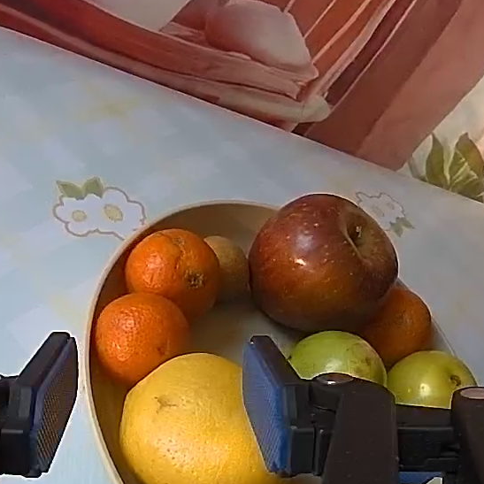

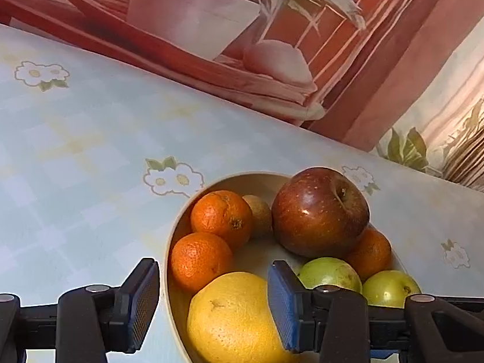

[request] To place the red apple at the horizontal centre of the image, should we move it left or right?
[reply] left
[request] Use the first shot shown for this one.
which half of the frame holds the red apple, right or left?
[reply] right
